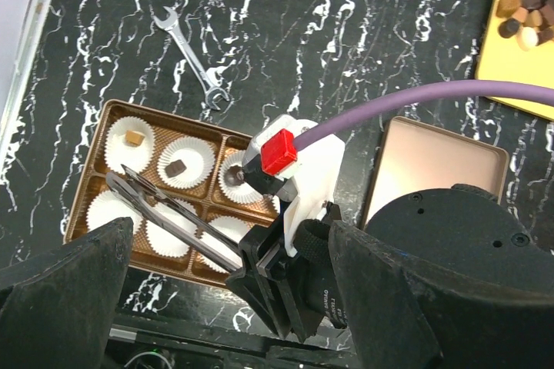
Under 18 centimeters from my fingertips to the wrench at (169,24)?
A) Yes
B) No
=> B)
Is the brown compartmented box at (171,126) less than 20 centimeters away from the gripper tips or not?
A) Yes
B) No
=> B)
